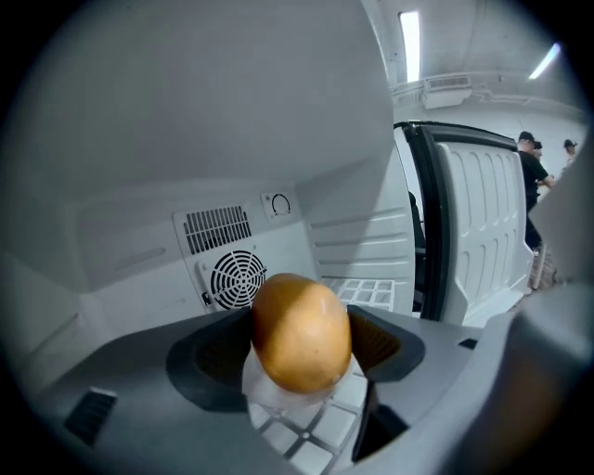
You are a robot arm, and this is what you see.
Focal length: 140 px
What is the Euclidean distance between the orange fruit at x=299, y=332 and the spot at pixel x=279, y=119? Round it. about 0.15 m
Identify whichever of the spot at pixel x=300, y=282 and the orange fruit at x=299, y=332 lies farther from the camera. the spot at pixel x=300, y=282
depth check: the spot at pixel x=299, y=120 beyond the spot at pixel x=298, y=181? no
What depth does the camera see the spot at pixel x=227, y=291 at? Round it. about 0.16 m
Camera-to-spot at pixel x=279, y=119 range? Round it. about 0.09 m
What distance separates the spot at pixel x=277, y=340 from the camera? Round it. about 0.08 m
